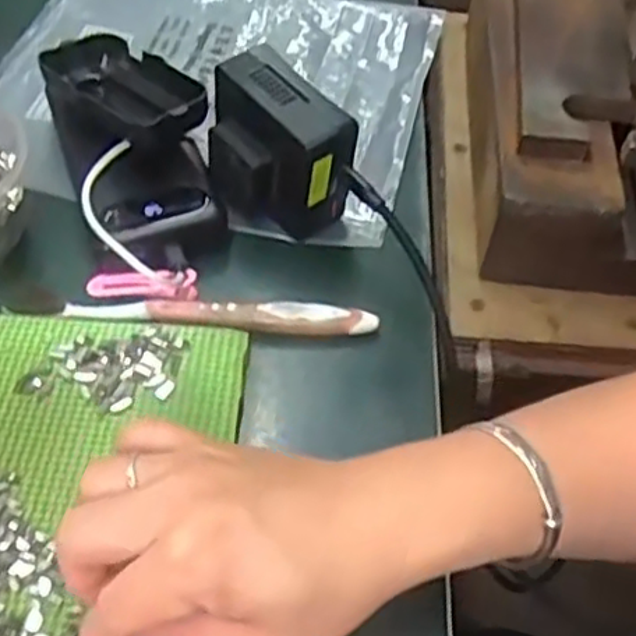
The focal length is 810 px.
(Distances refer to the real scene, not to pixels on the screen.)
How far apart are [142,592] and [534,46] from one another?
36.1 cm

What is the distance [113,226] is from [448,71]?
0.911ft

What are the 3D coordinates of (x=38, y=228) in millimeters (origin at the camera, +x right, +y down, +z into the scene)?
(-164, -53, 473)

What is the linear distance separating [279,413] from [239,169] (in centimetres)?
13.0

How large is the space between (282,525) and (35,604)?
11.6 cm

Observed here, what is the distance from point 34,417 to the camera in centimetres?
35.9

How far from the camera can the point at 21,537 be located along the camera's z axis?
0.32 metres

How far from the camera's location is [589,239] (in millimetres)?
414

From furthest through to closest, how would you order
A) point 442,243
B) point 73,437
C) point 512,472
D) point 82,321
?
point 442,243, point 82,321, point 73,437, point 512,472

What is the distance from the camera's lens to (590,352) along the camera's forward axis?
0.42m

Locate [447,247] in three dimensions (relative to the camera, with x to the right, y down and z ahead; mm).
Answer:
(72, -39, 460)

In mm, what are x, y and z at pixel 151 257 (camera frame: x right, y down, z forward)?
(-87, -31, 421)

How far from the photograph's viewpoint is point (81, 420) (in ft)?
1.17

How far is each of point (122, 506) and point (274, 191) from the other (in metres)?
0.22

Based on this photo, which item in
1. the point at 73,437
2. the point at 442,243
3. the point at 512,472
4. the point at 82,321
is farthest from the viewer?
the point at 442,243

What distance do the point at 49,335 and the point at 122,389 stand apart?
53mm

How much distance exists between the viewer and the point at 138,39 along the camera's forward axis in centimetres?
58.2

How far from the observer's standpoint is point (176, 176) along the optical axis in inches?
17.04

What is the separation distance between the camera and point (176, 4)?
0.59m

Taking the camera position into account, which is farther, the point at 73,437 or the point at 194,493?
the point at 73,437

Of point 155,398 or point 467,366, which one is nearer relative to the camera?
point 155,398

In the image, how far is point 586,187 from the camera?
0.41 meters

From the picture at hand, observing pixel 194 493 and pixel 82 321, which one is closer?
pixel 194 493
